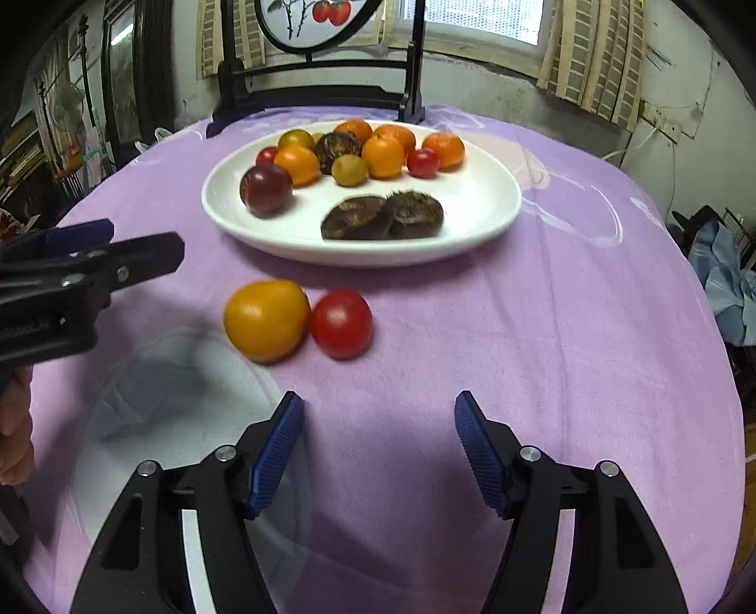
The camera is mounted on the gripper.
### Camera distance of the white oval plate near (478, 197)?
Roughly 22.3 centimeters from the viewpoint.

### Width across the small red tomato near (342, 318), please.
2.8 centimeters or so.

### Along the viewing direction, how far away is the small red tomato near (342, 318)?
Estimated at 12.6 centimeters.

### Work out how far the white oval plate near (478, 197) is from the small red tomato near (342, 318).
Straight line: 17.5 centimeters.

